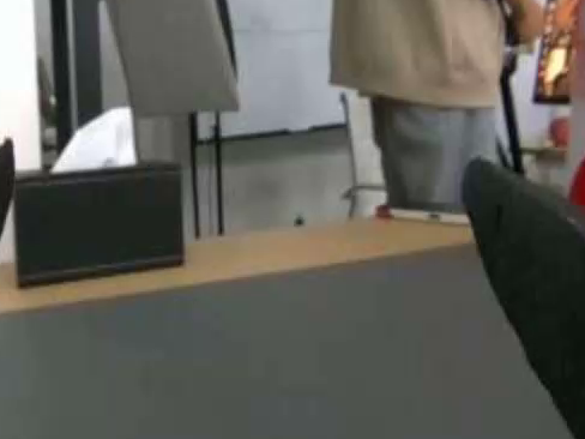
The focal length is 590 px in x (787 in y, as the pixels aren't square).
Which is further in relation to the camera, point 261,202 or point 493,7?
point 261,202

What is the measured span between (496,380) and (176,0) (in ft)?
5.180

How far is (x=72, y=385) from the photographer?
0.389 metres

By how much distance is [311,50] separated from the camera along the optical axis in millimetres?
3192

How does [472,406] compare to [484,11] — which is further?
[484,11]

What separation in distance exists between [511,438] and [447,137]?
3.843 ft

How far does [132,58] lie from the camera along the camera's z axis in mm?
1980

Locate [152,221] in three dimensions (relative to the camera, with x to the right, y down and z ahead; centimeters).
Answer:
(-16.0, 0.1, 65.2)

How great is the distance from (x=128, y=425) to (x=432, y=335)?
0.241 metres

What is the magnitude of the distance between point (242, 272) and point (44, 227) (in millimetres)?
218

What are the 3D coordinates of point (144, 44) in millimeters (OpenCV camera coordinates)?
(-505, -447, 1923)

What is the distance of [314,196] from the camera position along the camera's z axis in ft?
11.693

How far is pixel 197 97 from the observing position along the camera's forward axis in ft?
6.387

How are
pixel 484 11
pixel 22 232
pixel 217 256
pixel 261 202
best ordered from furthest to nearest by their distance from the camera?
1. pixel 261 202
2. pixel 484 11
3. pixel 217 256
4. pixel 22 232

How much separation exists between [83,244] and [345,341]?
1.021 ft

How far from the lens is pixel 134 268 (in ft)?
2.123

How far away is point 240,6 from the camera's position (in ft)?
9.750

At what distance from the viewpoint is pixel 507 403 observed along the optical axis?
0.374 metres

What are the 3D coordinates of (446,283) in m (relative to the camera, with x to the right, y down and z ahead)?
(0.143, 0.045, 0.595)

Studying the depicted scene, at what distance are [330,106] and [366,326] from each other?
281.6 centimetres

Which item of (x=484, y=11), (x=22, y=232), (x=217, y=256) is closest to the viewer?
(x=22, y=232)

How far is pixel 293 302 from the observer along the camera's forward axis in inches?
21.63

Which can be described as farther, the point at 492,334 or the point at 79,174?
the point at 79,174
